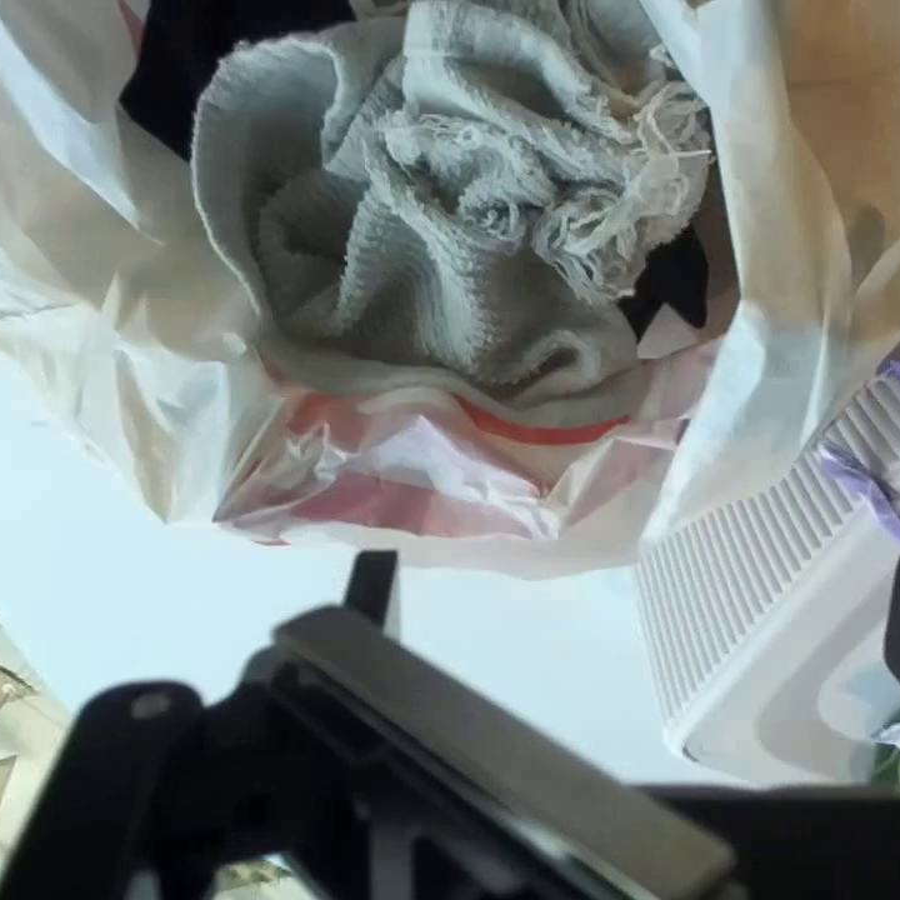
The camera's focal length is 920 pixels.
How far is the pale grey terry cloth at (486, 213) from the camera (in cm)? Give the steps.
True span ≈ 15.4 cm
Edge pixels: (201, 213), (693, 213)
Span in pixels = 693 − 201 = 492 px
Distance = focal length × true span ÷ span in pixels = 920 × 15.4 ÷ 492 = 28.8 cm
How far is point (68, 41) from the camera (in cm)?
29.1
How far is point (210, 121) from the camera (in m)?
0.285
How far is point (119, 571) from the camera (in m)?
0.561
